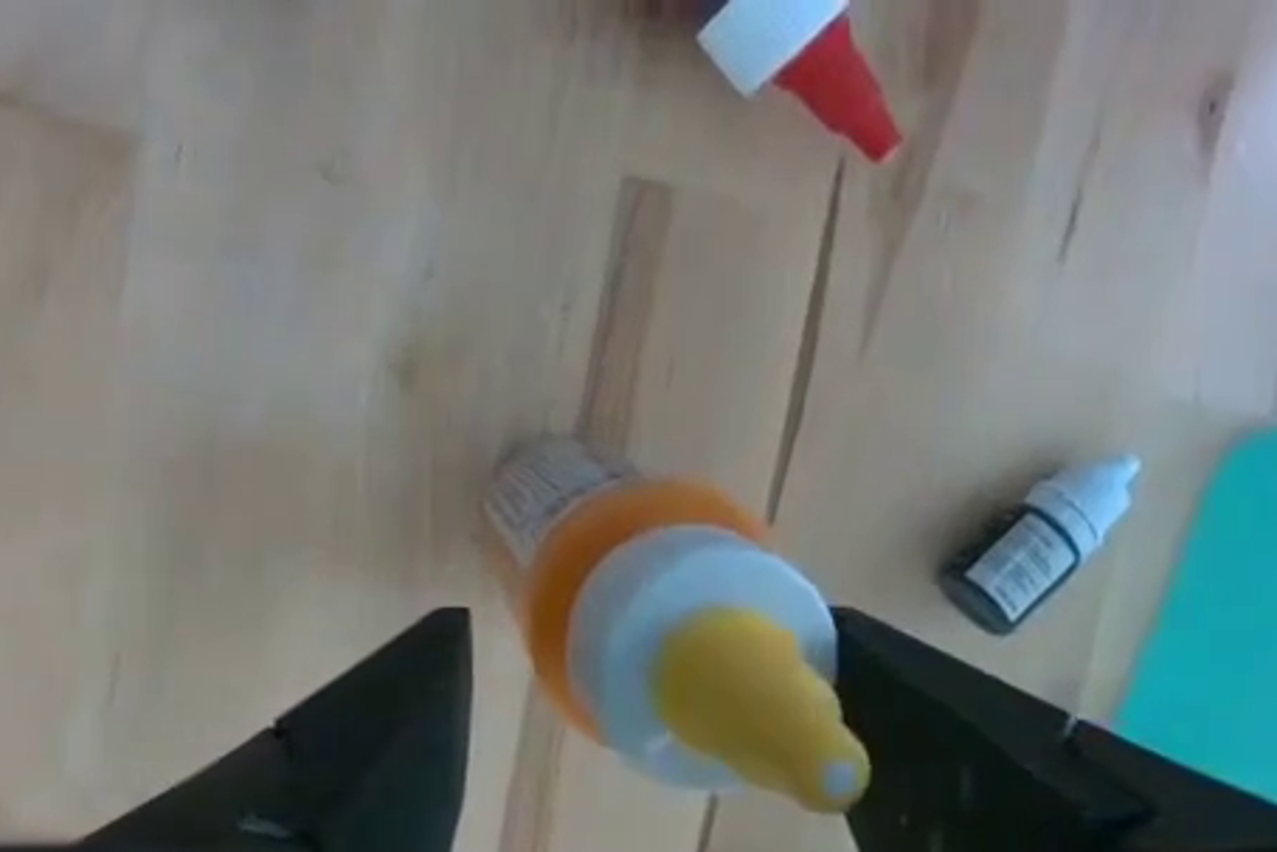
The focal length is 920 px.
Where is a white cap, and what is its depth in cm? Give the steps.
Location: (1081, 496)
Edge pixels: (1070, 467), (1119, 518)
Size in pixels = √((1119 − 1070)² + (518 − 467)²) = 71 px
Actual size ≈ 1.5 cm
Distance = focal length × actual size / size in pixels = 920 × 1.5 / 71 = 19.4 cm
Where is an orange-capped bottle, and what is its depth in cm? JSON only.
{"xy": [676, 620], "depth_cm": 9.4}
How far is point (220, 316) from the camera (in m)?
0.171
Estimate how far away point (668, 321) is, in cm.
18.7
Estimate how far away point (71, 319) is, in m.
0.167
